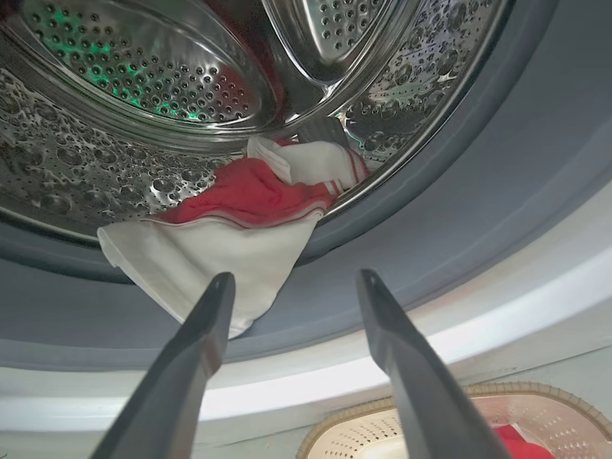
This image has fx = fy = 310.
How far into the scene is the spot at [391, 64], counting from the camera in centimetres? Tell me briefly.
38.5 centimeters or so.
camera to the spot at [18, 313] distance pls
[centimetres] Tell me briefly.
Close to 14.7 centimeters.
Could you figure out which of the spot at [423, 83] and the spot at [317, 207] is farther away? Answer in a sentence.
The spot at [423, 83] is further.
